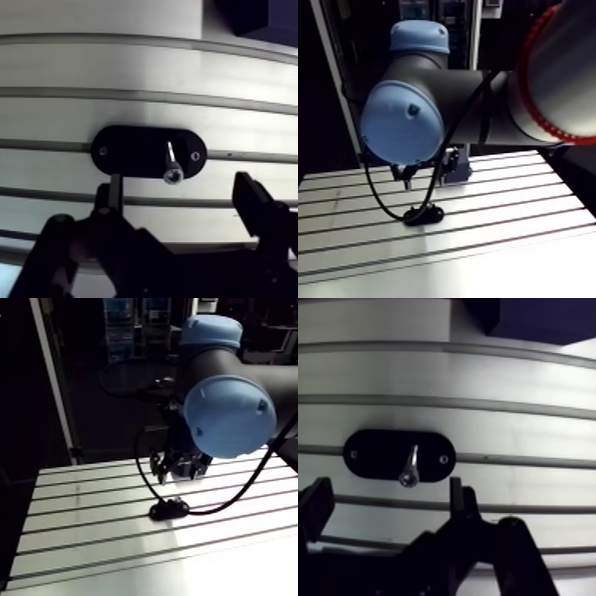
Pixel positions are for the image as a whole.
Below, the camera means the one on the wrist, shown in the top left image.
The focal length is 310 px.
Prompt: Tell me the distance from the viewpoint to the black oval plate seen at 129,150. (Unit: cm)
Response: Approx. 27 cm.

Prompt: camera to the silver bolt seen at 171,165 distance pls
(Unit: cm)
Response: Approx. 23 cm.

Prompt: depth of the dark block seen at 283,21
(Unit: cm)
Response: Approx. 19 cm.

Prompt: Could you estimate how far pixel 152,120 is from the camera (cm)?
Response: Approx. 27 cm.

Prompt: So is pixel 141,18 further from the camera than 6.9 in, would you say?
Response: Yes.

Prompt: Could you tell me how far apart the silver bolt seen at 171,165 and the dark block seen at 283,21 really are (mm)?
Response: Approx. 138 mm.

